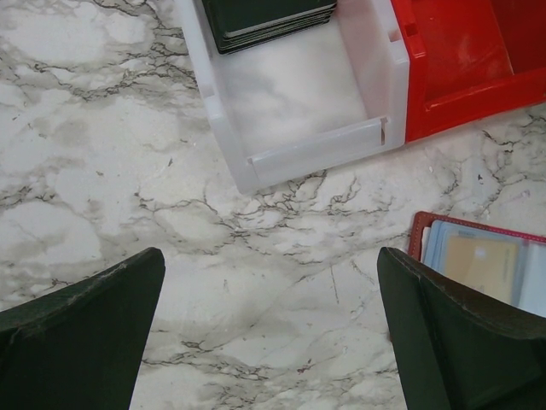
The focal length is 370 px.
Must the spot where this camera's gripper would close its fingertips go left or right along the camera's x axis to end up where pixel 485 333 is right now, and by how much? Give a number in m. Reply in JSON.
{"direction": "right", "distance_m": 0.042}

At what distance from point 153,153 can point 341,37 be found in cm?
17.1

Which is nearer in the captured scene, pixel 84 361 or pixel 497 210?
pixel 84 361

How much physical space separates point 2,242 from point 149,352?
5.62 inches

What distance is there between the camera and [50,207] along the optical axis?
0.960 feet

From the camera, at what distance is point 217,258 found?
286 mm

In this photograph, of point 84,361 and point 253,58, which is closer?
point 84,361

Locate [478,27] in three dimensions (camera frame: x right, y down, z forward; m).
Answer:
(0.161, -0.139, 0.281)

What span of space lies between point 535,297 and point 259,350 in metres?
0.21

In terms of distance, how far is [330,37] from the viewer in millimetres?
286

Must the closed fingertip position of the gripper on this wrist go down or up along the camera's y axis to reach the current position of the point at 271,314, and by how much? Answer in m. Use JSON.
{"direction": "down", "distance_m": 0.063}

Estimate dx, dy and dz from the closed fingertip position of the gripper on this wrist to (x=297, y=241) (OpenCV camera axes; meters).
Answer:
(0.019, 0.007, 0.135)

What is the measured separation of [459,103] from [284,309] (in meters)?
0.19

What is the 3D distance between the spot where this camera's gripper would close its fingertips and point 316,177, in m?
0.15

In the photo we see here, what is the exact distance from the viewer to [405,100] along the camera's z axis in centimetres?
22.6

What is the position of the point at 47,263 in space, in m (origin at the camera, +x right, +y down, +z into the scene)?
(-0.174, 0.045, 0.291)

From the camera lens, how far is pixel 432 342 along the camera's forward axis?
0.309 feet

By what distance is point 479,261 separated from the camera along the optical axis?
0.27 metres

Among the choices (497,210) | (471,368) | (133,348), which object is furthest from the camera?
(497,210)

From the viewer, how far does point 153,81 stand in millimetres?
293

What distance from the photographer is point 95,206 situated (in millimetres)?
291

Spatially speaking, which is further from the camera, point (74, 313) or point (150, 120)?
point (150, 120)

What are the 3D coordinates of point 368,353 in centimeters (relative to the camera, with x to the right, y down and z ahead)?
(7.4, 11.4, 27.9)

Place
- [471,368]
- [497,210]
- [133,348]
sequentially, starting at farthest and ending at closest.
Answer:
[497,210] → [133,348] → [471,368]

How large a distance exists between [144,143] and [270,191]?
10.4cm

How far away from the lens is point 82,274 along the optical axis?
29.0 cm
